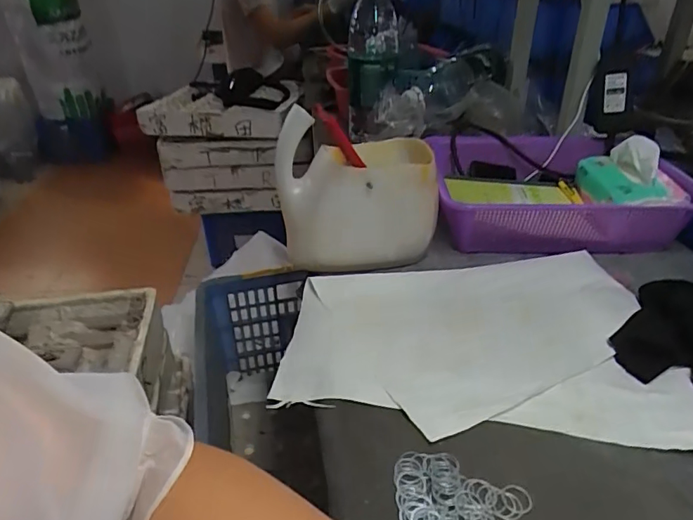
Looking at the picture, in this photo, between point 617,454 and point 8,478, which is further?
point 617,454

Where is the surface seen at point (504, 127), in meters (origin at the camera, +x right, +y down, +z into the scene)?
(0.291, -0.244, 0.916)

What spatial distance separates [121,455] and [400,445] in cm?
24.5

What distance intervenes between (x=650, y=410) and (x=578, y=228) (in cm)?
25.1

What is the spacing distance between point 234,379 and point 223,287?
204 mm

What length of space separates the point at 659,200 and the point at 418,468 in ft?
1.53

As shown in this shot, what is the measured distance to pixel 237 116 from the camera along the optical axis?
1585 millimetres

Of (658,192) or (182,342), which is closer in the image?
(658,192)

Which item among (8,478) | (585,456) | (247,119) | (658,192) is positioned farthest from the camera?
(247,119)

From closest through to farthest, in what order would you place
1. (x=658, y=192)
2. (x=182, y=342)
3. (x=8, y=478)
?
(x=8, y=478)
(x=658, y=192)
(x=182, y=342)

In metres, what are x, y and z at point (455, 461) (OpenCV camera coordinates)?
(0.089, 0.165, 0.407)

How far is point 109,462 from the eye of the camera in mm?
243

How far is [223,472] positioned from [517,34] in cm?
94.8

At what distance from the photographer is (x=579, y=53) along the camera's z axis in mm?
758

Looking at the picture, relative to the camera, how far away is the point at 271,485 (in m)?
0.28

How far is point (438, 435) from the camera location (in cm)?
42.3

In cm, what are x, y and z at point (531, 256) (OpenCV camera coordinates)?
(24.8, -0.4, 66.6)

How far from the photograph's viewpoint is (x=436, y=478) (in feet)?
1.30

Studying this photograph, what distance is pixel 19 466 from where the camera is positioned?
0.22 meters

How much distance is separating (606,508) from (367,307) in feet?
0.97

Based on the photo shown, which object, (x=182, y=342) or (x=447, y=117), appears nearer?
(x=447, y=117)

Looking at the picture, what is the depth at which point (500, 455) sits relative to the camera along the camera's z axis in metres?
0.41

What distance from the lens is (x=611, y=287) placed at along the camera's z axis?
1.918 ft
